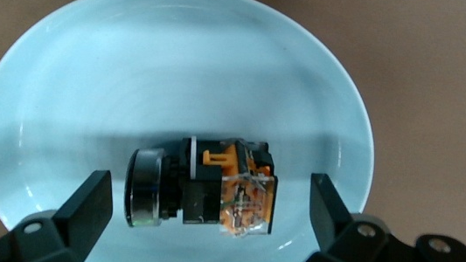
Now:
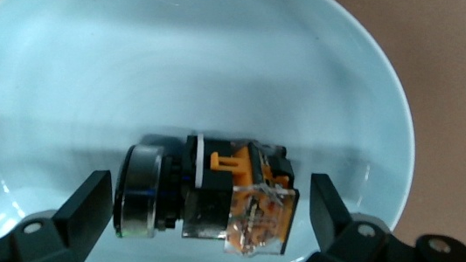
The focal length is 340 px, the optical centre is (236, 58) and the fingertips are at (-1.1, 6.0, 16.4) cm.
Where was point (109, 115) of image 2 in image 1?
[116, 124]
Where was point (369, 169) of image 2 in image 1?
[340, 157]
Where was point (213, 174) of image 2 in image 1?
[205, 168]
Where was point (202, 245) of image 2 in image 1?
[201, 230]
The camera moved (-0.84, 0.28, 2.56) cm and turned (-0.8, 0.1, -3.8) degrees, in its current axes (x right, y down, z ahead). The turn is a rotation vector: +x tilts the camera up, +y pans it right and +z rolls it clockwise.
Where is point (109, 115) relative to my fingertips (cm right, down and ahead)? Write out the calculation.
In image 1: (116, 124)
Lens distortion: small
Corrected for the turn = (116, 124) rotated by (0.8, -0.1, 3.8) degrees = (112, 111)
Parallax in y = 111 − 115 = -4 px, too small to triangulate
Estimated depth ≈ 14.5 cm
Right of the camera = (x − centre x) × depth ÷ focal length = (109 − 236) × 14.5 ÷ 340 = -5.4 cm
Down from the camera = (y − centre y) × depth ÷ focal length = (115 − 58) × 14.5 ÷ 340 = 2.4 cm
Offset = (right, down, depth) − fingertips = (-5.4, 2.4, 14.5) − (-1.1, 6.0, 16.4) = (-4.3, -3.6, -1.9) cm
Between the fingers? no
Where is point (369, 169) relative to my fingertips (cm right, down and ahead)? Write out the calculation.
In image 1: (340, 157)
Lens distortion: small
Corrected for the turn = (340, 157) rotated by (0.8, -0.1, 3.8) degrees = (332, 158)
Parallax in x = 332 − 369 = -37 px
Pixels from centre = 332 − 236 = 96 px
Depth = (focal length × move right − pixels from centre × move ahead) ÷ parallax = (340 × (-0.84) − 96 × 2.56) ÷ (-37) = (-285.6 − 245.76) ÷ (-37) = -531.36 ÷ (-37) = 14.4 cm
Right of the camera = (x − centre x) × depth ÷ focal length = (369 − 236) × 14.4 ÷ 340 = 5.6 cm
Down from the camera = (y − centre y) × depth ÷ focal length = (169 − 58) × 14.4 ÷ 340 = 4.7 cm
Offset = (right, down, depth) − fingertips = (5.6, 4.7, 14.4) − (-1.1, 6.0, 16.4) = (6.7, -1.3, -2.0) cm
Between the fingers? no
